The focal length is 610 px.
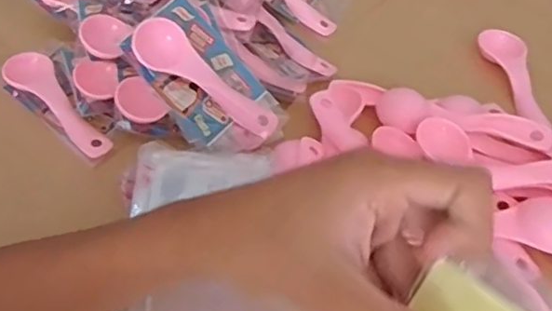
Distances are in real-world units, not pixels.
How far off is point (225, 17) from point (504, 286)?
26.4 cm

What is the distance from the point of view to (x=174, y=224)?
276 mm

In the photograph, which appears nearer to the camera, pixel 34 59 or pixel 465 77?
pixel 34 59

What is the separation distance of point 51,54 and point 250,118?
0.17 metres

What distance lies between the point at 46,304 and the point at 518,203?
0.972 ft

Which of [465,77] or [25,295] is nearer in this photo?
[25,295]

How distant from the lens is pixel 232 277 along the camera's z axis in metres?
0.27

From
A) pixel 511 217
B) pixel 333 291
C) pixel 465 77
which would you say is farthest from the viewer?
pixel 465 77

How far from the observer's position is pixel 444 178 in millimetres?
247

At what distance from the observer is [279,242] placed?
26.1 cm

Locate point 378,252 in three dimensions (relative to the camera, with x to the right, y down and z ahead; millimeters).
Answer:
(43, 41, 282)

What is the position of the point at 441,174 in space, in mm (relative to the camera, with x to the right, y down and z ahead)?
(62, 6, 246)

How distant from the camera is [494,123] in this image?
446 mm

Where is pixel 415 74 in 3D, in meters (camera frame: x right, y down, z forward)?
(0.110, -0.066, 0.502)

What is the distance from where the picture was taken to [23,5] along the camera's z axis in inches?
18.21

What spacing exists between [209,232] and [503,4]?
0.43 meters

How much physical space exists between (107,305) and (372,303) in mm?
116

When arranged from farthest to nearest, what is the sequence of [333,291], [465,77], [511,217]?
1. [465,77]
2. [511,217]
3. [333,291]

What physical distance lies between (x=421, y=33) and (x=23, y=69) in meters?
0.32

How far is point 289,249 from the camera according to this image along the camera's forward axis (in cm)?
26.0

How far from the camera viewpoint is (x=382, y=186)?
0.814ft

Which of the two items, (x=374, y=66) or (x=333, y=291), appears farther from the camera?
(x=374, y=66)

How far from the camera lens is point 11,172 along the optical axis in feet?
1.25
